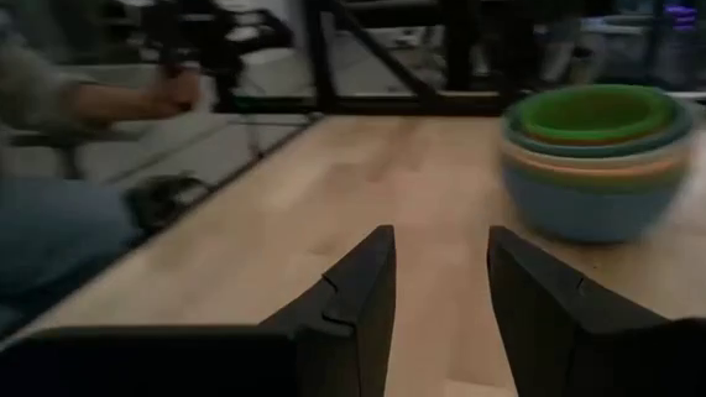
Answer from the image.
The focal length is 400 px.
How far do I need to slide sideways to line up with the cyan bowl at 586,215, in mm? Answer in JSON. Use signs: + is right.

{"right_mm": 150}

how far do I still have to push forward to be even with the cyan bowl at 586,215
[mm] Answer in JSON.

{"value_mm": 212}

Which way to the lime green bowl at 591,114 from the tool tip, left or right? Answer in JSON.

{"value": "right"}

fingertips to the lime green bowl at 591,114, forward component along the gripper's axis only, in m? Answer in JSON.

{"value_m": 0.313}

